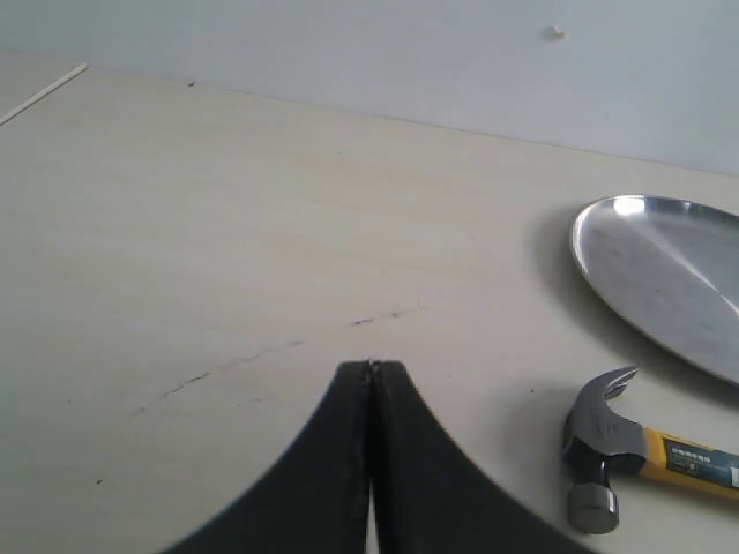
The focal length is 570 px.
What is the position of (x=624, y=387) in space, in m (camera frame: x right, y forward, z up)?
(0.162, 0.361, -0.086)

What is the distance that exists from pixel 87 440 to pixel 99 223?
7.75 inches

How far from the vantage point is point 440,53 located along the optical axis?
624 millimetres

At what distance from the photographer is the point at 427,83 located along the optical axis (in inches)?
25.43

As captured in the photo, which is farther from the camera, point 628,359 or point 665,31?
point 665,31

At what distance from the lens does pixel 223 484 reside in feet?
0.916

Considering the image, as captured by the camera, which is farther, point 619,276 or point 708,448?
point 619,276

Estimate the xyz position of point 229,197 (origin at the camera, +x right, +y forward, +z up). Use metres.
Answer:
(-0.118, 0.487, 0.046)

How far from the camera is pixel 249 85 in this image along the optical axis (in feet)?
2.202

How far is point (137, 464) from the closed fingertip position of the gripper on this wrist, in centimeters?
21.1

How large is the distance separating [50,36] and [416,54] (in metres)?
0.422

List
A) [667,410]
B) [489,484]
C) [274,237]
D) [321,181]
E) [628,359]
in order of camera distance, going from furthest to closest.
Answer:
1. [321,181]
2. [274,237]
3. [628,359]
4. [667,410]
5. [489,484]

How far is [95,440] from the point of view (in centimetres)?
29.0

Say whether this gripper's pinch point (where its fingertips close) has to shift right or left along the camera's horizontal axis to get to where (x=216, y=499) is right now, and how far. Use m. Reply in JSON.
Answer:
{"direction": "left", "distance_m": 0.074}

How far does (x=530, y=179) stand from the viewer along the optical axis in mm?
592

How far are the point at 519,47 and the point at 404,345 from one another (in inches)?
15.47

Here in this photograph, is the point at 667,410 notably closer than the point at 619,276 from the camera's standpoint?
Yes

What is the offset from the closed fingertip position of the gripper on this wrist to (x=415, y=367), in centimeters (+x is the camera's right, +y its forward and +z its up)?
(2.8, 23.8, -4.1)

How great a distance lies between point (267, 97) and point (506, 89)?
27.7 centimetres

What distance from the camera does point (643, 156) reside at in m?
0.672

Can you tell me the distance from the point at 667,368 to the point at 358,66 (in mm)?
439

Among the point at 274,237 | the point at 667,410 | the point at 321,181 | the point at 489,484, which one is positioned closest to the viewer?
the point at 489,484

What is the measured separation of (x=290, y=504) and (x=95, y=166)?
1.641 ft

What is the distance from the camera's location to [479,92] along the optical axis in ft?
2.119

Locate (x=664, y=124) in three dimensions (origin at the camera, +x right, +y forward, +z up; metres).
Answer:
(0.334, 0.645, 0.143)

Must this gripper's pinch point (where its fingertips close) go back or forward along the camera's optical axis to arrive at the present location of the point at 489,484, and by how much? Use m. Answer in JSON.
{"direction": "back", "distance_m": 0.046}

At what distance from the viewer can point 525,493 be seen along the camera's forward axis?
297 mm
